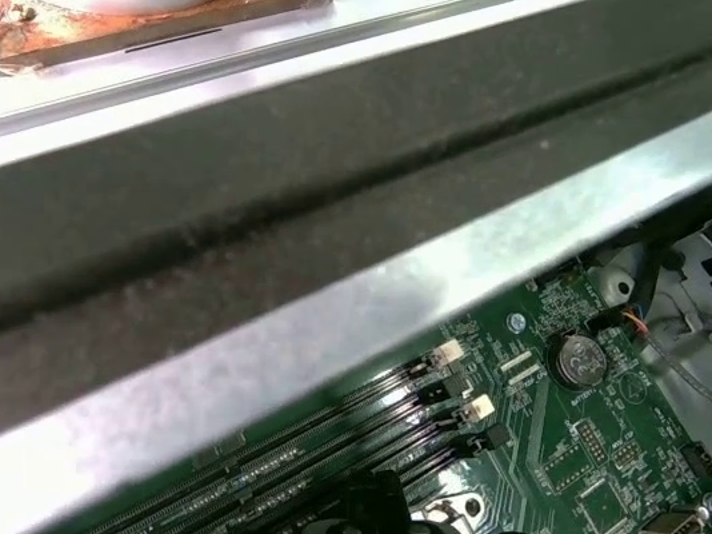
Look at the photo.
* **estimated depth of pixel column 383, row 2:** 270 millimetres
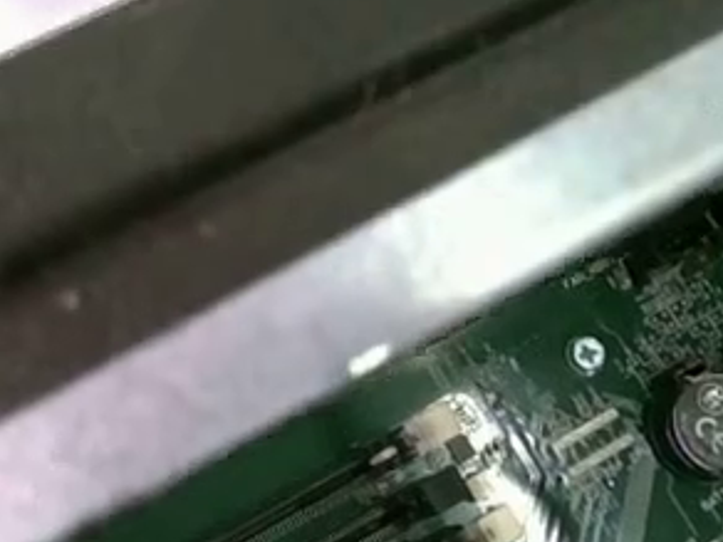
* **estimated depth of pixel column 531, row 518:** 192 millimetres
